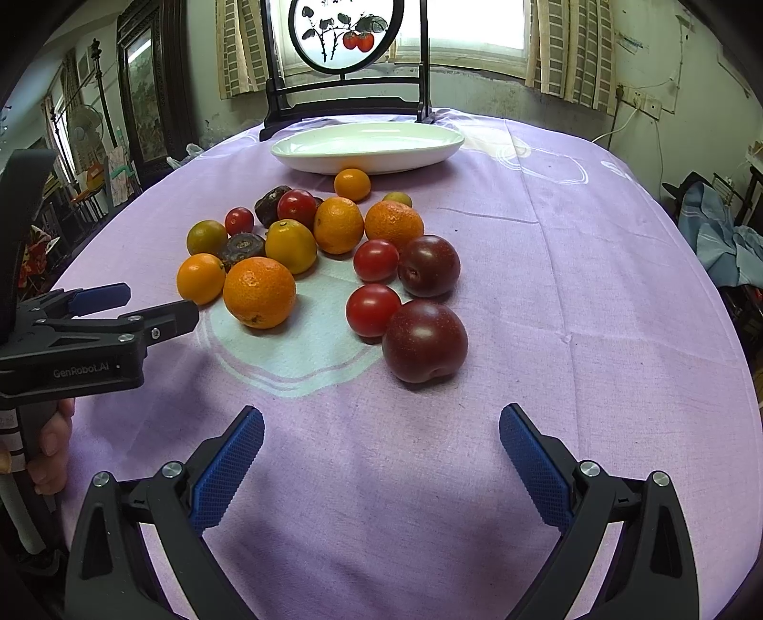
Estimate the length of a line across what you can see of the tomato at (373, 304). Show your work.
Physical size ≈ 3.0 cm
Endpoints: (356, 332), (385, 285)
Size in the image = √((385 - 356)² + (332 - 285)²) = 55 px
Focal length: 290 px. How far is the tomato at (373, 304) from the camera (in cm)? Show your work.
Depth = focal length × physical size / size in the image = 290 × 3.0 / 55 = 15.8 cm
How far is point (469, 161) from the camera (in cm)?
34.4
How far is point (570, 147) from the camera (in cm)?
40.4
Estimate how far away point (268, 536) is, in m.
0.098
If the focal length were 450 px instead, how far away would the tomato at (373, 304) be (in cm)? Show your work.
Depth = focal length × physical size / size in the image = 450 × 3.0 / 55 = 24.5 cm
